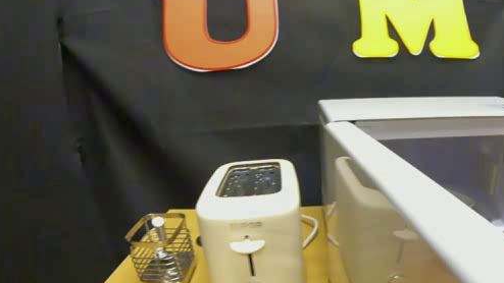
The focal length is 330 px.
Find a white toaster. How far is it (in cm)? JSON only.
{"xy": [246, 209], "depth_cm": 35.2}
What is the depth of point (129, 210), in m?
0.765
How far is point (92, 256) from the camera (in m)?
0.711
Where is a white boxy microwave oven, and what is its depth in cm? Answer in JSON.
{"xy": [450, 170], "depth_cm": 55.7}
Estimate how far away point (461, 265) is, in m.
0.098
